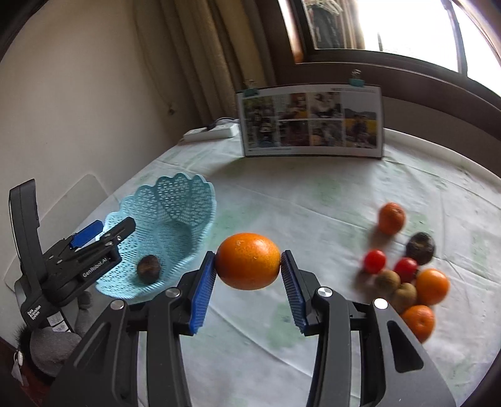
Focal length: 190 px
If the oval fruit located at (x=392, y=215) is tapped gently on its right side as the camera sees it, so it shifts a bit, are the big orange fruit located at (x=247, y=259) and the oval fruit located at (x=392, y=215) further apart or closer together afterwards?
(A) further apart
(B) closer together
(B) closer together
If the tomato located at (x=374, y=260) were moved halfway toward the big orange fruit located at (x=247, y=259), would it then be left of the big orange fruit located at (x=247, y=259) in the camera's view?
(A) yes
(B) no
(B) no
